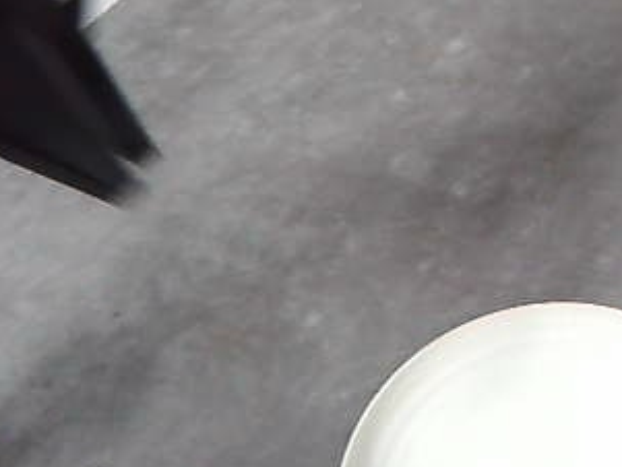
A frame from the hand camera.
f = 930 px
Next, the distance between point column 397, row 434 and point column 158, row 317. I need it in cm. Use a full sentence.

As the crow flies, point column 397, row 434 to point column 158, row 317 is 21.8cm.

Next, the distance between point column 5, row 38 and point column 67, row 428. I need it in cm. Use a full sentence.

As the crow flies, point column 5, row 38 to point column 67, row 428 is 31.4cm.

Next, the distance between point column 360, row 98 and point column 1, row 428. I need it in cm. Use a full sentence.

As the crow flies, point column 360, row 98 to point column 1, row 428 is 35.3cm.

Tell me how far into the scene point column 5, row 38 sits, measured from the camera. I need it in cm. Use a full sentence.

In this image, the depth of point column 5, row 38 is roughly 34.7cm.

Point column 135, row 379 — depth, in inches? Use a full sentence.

Point column 135, row 379 has a depth from the camera of 23.8in.

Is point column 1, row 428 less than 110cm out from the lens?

Yes.

